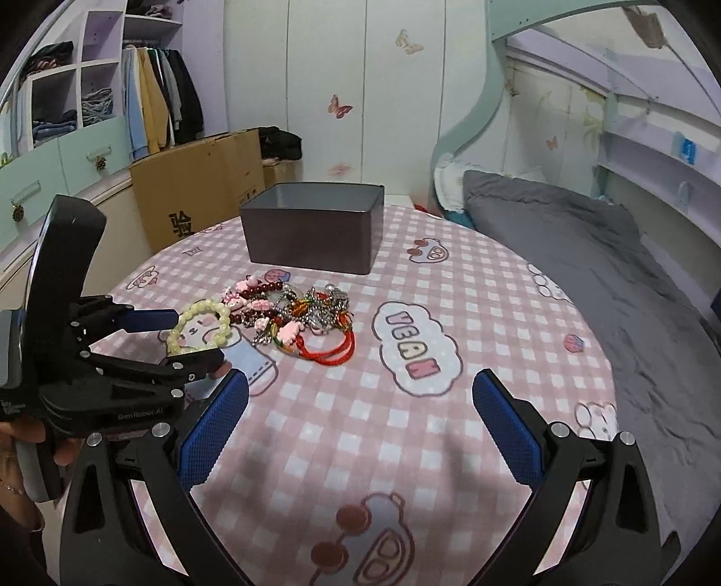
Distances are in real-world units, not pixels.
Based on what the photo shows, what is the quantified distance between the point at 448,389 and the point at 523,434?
110mm

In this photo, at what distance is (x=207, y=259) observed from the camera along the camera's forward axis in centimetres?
31.2

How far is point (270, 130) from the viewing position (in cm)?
102.3

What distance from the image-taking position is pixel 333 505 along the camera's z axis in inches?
4.48

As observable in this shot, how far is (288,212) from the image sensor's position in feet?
0.834

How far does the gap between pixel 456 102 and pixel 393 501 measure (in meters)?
1.542

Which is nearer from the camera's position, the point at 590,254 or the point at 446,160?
the point at 590,254

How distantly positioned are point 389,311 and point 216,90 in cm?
154.4

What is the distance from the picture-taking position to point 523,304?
0.240 metres

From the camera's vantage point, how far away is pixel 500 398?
0.273 ft

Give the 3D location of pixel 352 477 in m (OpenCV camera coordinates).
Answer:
(-0.004, 0.099, 0.127)

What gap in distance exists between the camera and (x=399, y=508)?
11.2cm

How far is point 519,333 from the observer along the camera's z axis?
209 millimetres

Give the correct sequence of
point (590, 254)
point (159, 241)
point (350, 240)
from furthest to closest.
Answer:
1. point (159, 241)
2. point (590, 254)
3. point (350, 240)

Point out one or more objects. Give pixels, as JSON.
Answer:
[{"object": "grey quilt", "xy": [631, 288]}]

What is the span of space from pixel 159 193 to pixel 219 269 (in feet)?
2.556

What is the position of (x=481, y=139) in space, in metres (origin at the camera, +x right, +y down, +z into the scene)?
(0.648, -0.815, 1.213)

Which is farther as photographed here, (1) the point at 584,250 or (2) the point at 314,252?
(1) the point at 584,250
